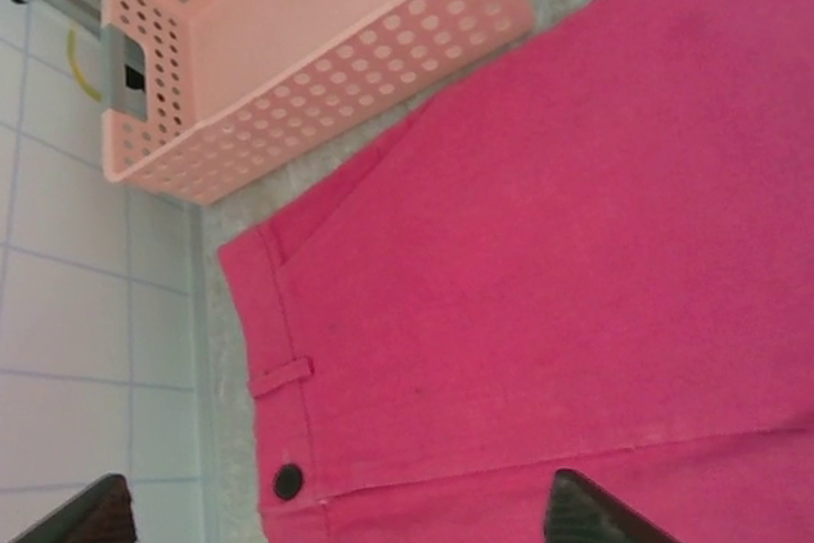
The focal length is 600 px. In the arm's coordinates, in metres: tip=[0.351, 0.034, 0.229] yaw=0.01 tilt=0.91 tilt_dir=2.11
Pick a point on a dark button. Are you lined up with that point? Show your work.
Dark button: at (287, 482)
Going straight down, the gripper lands at: (607, 482)
Error right in the image ≈ -0.179 m
Error up in the image ≈ 0.002 m
Image right, in the arm's axes = (cos(yaw), sin(yaw)) = (cos(0.01), sin(0.01)) = (1.000, 0.010)
Image up, in the arm's axes = (-sin(yaw), cos(yaw)) = (-0.010, 1.000)
Move = error right × image right + error up × image up = -0.179 × (1.000, 0.010) + 0.002 × (-0.010, 1.000) = (-0.179, 0.000) m
Goal = tip + move = (0.351, 0.034) + (-0.179, 0.000) = (0.172, 0.034) m
Length of the move = √((-0.179)² + 0.000²) = 0.179 m
Lined up (within 0.02 m)? 0.179 ≥ 0.02, so no
